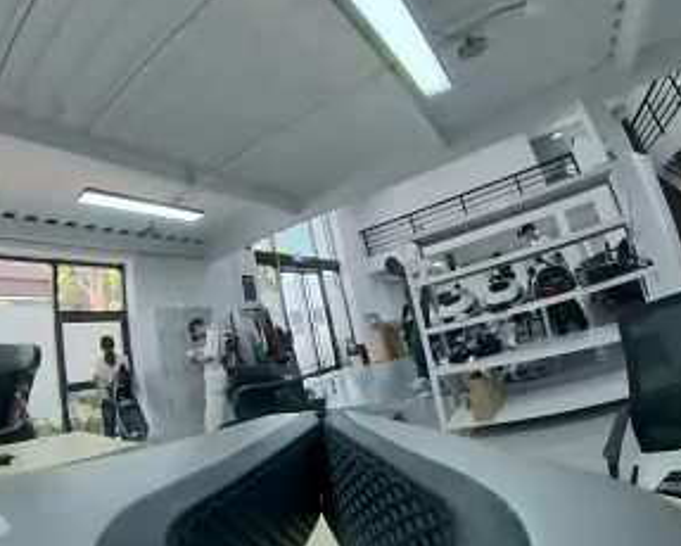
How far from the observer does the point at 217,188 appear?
129.22 inches

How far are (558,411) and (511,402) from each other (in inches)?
20.34

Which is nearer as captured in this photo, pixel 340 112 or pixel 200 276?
pixel 340 112

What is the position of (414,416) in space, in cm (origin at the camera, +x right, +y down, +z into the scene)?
(79.5, 155.0, 372.8)

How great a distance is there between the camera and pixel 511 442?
2.545 m

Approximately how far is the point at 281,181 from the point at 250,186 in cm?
36.0

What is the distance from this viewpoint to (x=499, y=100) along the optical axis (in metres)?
3.126

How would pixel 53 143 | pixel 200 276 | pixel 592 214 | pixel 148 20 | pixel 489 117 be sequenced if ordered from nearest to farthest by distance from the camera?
pixel 148 20
pixel 53 143
pixel 489 117
pixel 200 276
pixel 592 214

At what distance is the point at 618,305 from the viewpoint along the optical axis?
18.329 feet

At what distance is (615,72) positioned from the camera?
2.630 m

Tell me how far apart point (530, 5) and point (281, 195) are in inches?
124.00

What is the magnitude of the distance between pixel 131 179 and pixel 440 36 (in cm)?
293.0

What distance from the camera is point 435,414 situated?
11.897 feet

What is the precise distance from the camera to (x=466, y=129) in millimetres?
3439

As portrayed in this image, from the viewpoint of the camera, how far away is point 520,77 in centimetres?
275.9

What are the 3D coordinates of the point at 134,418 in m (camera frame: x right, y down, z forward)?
(-2.320, 1.707, 3.601)

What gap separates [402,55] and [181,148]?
196.4 centimetres

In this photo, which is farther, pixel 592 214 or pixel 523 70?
pixel 592 214

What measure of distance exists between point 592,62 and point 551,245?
1851 mm

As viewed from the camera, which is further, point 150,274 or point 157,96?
point 150,274

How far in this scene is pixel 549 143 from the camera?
783.9cm

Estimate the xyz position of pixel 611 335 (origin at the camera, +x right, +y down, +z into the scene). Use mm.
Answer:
(2112, 523, 2447)

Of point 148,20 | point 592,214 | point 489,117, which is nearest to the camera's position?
point 148,20
